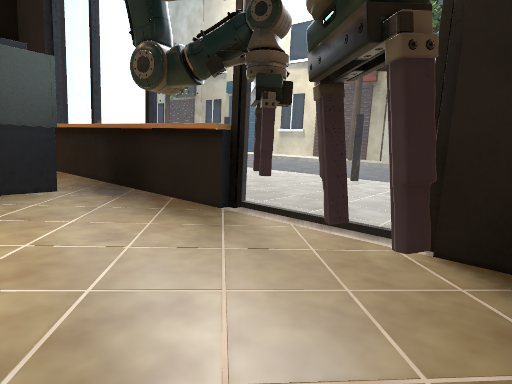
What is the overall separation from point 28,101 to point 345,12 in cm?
229.4

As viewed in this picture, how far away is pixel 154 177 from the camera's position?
2.23m

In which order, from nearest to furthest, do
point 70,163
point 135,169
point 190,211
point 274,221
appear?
point 274,221 < point 190,211 < point 135,169 < point 70,163

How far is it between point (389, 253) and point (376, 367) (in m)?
0.69

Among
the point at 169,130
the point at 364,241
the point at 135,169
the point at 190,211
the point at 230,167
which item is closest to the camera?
the point at 364,241

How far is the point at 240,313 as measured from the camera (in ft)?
2.31

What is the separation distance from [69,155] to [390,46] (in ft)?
11.49

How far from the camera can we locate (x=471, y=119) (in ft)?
3.46

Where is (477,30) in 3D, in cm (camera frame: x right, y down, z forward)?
(71.5, -52.1, 102.6)

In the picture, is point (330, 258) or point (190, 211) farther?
point (190, 211)

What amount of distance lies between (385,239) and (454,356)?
799 millimetres

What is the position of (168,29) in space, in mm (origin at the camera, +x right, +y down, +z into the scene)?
(-156, -289, 566)

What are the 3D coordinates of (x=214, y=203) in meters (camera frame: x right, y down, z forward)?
(-0.244, 0.067, 1.865)

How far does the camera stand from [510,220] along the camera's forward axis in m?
1.01

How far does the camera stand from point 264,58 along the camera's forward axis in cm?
46.6

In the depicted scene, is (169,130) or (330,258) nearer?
(330,258)

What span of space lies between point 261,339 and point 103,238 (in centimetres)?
81.5

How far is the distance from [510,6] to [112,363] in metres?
1.40

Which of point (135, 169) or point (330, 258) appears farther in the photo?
point (135, 169)

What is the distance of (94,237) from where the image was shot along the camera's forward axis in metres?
1.19

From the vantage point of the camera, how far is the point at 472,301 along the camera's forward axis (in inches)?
32.27

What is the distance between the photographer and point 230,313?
27.65 inches

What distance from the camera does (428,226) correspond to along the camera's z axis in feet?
0.54
